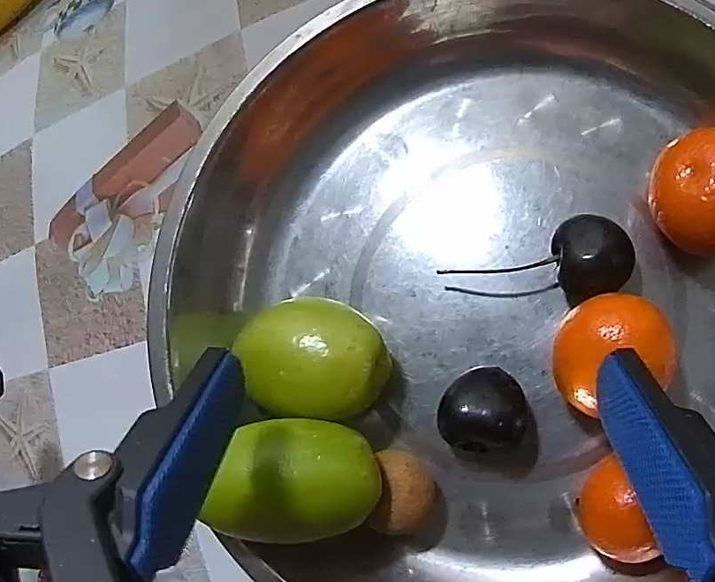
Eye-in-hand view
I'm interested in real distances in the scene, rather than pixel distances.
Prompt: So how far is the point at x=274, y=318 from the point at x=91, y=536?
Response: 0.10 meters

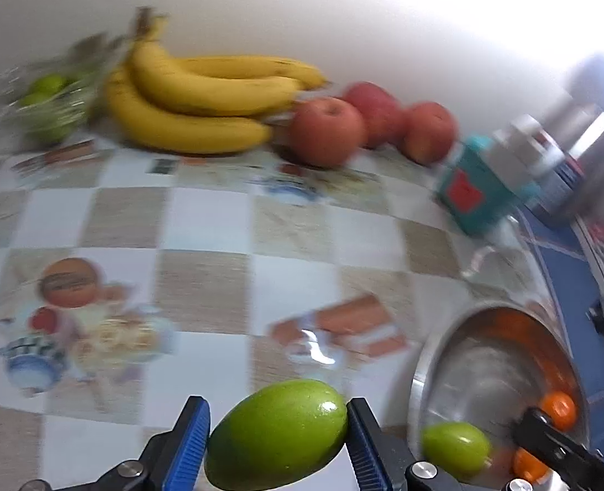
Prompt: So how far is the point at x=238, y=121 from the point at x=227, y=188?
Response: 0.07 meters

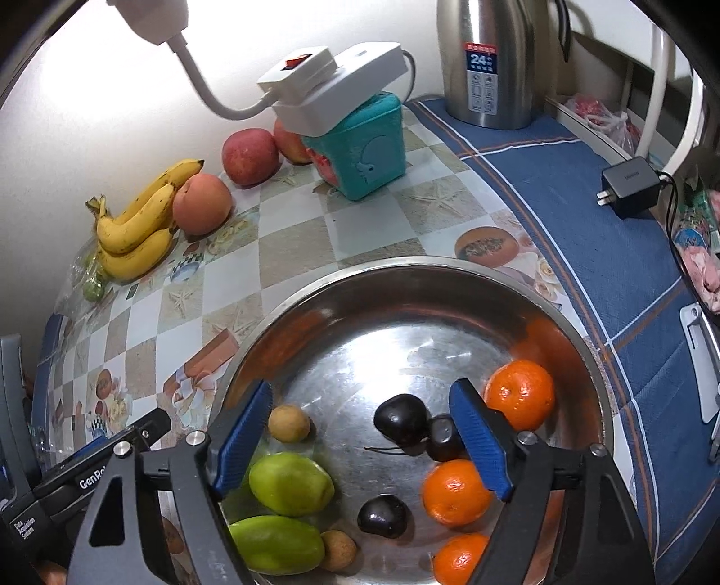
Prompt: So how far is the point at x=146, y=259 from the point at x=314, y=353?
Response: 0.27 meters

